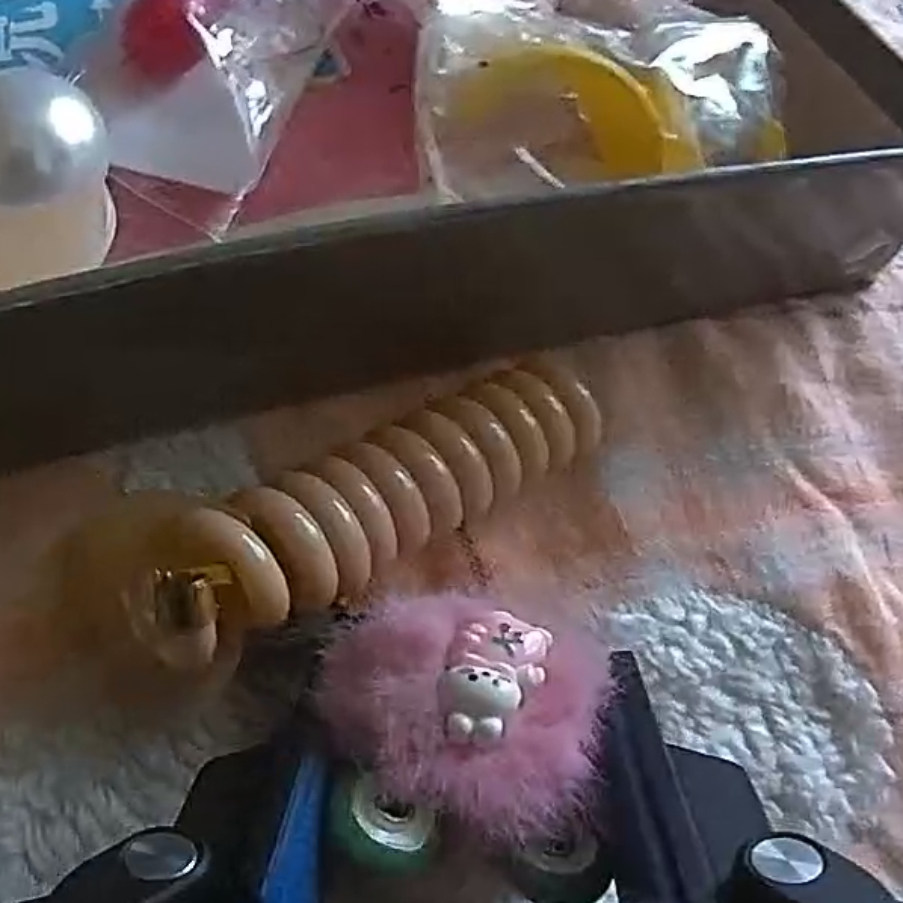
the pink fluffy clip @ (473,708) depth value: 0.098 m
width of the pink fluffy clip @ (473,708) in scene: 0.032 m
